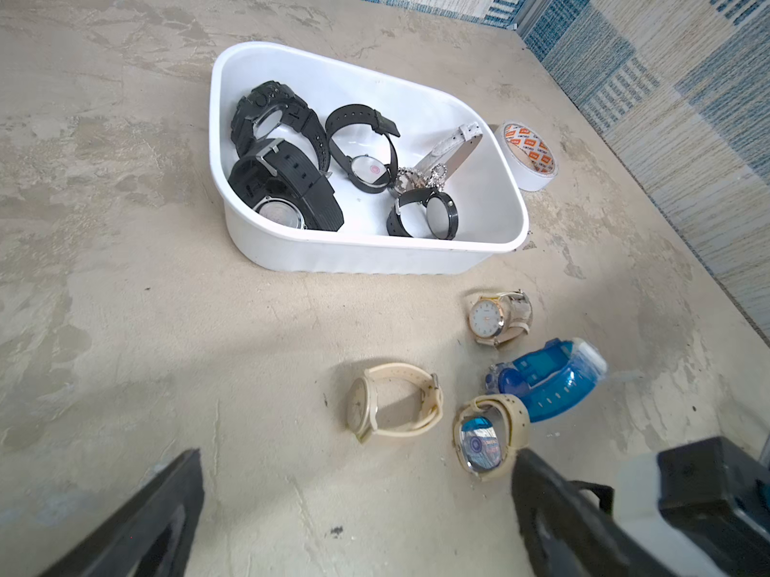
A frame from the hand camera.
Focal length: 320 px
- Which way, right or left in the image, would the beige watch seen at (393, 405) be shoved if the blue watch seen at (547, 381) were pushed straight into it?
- left
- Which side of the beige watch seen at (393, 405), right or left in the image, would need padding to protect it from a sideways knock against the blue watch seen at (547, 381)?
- right
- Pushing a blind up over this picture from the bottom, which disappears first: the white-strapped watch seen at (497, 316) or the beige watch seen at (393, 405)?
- the beige watch
